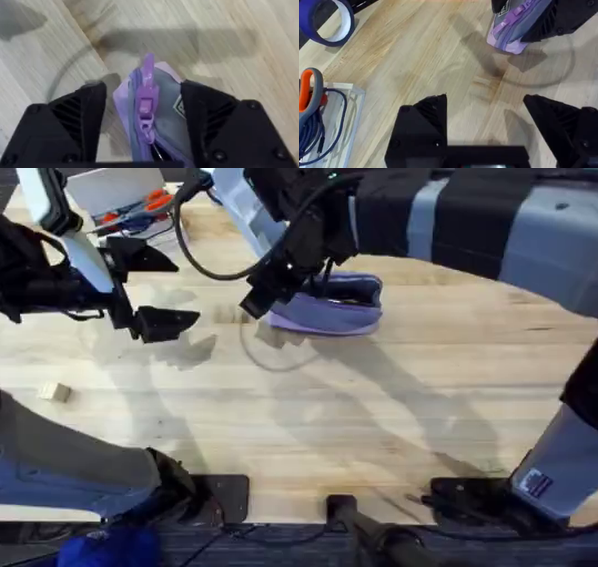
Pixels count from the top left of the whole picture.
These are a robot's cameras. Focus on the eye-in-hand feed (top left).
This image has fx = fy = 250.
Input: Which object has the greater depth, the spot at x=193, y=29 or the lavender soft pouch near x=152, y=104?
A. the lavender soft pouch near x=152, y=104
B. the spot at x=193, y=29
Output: B.
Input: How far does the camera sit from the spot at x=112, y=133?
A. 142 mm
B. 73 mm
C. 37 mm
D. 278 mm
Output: D.
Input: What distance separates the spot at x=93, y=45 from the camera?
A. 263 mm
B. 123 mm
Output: A.
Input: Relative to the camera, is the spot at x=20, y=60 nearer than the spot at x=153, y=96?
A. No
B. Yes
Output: A.
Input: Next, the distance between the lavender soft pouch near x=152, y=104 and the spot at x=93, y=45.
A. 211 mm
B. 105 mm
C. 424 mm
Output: B.
